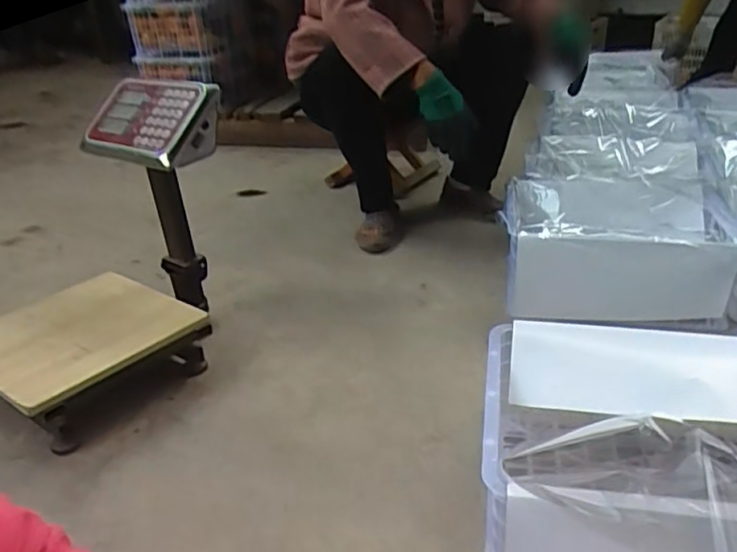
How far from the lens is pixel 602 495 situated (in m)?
0.589

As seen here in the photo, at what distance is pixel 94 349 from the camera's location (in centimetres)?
97.8

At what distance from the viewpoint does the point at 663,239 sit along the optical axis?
1082 millimetres

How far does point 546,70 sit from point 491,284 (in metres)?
0.791

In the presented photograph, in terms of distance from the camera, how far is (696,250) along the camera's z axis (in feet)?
3.547

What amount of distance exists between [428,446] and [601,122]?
123.5cm

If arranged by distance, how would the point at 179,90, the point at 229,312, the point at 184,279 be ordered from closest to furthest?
the point at 179,90, the point at 184,279, the point at 229,312

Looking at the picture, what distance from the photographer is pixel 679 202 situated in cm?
125.4

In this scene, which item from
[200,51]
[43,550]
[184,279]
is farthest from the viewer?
[200,51]

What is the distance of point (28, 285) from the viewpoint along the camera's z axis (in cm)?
149.7

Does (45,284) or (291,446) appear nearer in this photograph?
(291,446)

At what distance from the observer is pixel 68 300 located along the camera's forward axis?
3.713 ft

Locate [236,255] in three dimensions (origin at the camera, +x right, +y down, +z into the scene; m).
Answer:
(-0.336, -0.052, 1.604)

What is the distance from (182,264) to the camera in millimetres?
1155

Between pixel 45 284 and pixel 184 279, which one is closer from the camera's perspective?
pixel 184 279

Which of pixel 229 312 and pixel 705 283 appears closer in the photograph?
pixel 705 283

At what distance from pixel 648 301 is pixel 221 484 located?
834 mm

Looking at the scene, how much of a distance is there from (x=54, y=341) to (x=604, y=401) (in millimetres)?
845

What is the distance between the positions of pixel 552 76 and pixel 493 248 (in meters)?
0.670

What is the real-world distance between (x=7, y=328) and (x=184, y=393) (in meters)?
0.315

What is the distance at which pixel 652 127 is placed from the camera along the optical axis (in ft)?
6.000

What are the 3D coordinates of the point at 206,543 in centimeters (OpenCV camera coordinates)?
(-19.6, 32.5, 76.4)

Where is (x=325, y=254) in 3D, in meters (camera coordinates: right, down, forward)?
(-0.105, -0.052, 1.519)
